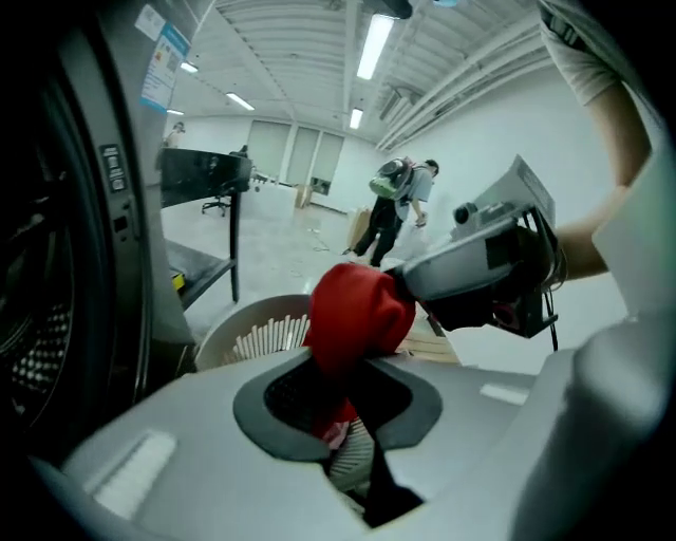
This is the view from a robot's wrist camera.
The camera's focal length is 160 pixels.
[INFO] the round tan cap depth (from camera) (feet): no round tan cap in this image
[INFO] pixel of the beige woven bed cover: beige woven bed cover not visible
